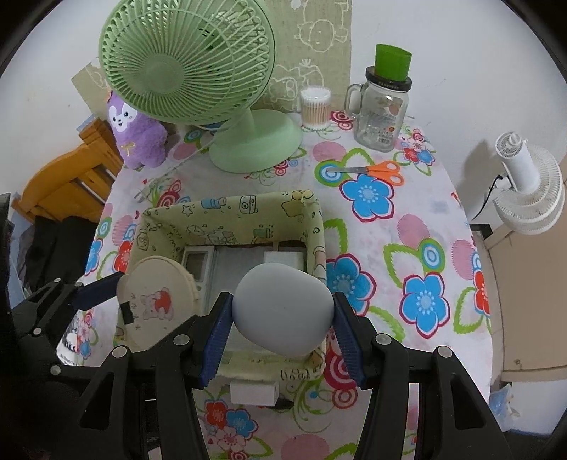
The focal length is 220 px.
> The spot at pixel [335, 99] — depth in inches?
14.6 inches
> The spot at pixel [247, 282] — depth in inches?
4.4 inches
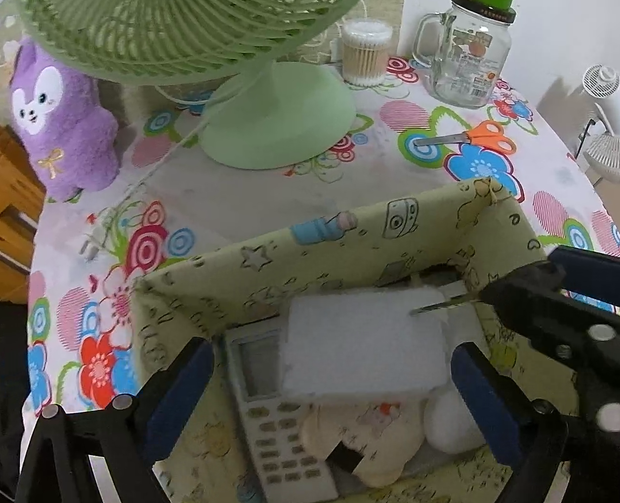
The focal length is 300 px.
> The spot at pixel [235, 204] — depth in inches?
9.8 inches
> The spot at pixel [192, 114] — depth in inches?
12.3 inches
